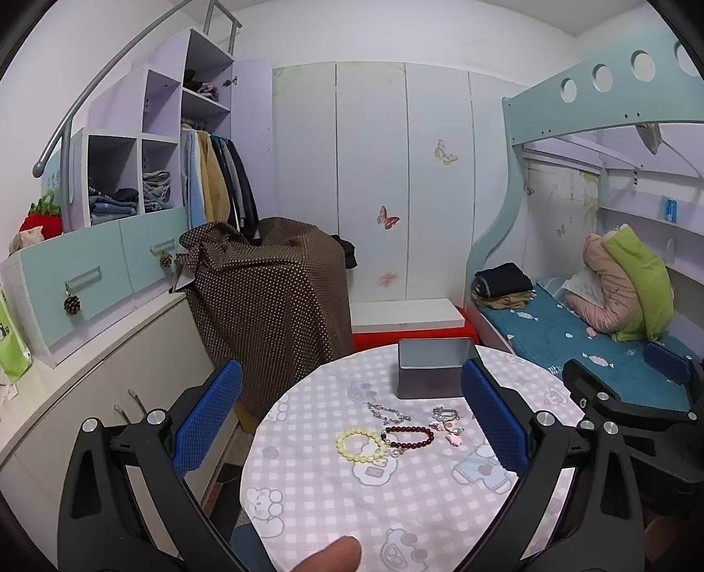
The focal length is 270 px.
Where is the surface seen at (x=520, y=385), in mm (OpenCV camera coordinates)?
(314, 186, 413)

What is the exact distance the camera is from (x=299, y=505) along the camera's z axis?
0.247 meters

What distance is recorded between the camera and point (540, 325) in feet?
3.613

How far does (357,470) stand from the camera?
0.301 meters

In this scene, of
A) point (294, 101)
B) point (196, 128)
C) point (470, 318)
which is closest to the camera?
point (196, 128)

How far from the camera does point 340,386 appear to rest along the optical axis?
0.476 metres

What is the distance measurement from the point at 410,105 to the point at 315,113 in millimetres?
531

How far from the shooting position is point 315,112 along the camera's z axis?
4.211 feet

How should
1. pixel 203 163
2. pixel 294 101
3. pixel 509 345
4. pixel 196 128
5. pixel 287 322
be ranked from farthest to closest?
pixel 294 101, pixel 196 128, pixel 509 345, pixel 203 163, pixel 287 322

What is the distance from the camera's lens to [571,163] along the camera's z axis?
123.9 cm

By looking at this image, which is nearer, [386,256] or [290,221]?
[290,221]

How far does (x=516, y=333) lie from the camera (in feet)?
3.523

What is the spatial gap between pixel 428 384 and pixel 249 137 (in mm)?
1461

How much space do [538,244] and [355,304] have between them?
1.259 meters

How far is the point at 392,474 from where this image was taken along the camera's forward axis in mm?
291

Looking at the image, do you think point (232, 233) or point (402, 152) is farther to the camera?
point (402, 152)

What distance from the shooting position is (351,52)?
1147mm

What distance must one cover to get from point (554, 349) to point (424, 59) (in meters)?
1.667

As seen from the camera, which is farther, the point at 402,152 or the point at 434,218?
the point at 434,218

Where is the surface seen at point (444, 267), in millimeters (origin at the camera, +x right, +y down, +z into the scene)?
(549, -108, 1556)

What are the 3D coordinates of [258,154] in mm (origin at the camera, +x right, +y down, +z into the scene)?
(-508, -717, 1302)

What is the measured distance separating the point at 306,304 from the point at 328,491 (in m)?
0.596

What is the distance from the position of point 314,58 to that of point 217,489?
7.253ft
